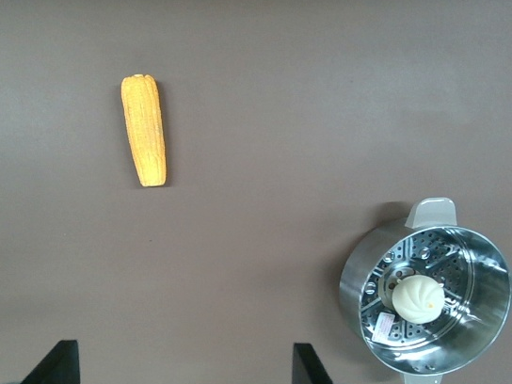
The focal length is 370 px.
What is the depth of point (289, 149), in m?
0.563
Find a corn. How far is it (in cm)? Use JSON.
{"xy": [138, 88], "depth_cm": 49.1}
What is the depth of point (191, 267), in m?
0.590
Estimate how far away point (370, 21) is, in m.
0.535
